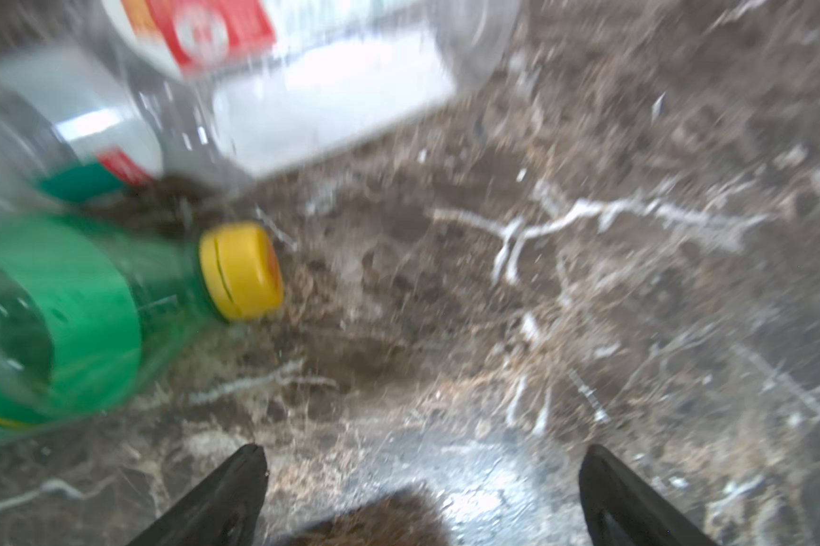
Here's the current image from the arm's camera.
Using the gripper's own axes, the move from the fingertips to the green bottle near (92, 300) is 93 millimeters to the left, 43 millimeters up and 16 millimeters forward.
